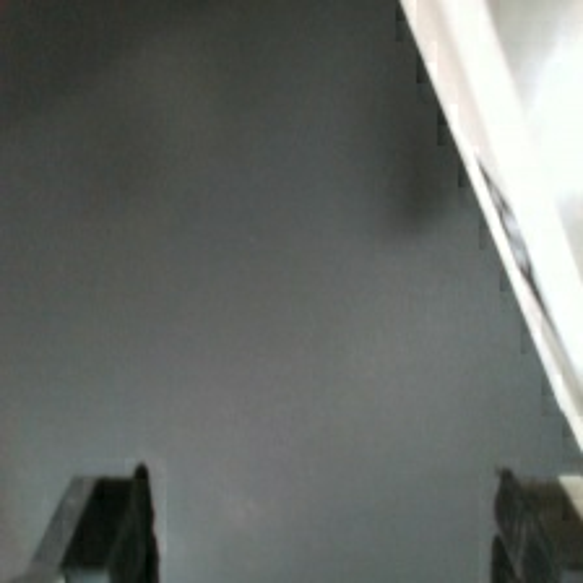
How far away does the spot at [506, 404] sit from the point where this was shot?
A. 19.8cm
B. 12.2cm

B.

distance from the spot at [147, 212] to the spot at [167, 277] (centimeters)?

1.1cm.

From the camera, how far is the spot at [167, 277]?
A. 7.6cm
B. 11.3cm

B.

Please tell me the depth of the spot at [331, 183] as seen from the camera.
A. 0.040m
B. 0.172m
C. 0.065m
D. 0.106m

D.

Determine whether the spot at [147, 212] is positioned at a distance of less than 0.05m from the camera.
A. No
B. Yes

A.

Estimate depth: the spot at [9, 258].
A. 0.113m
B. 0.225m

A.

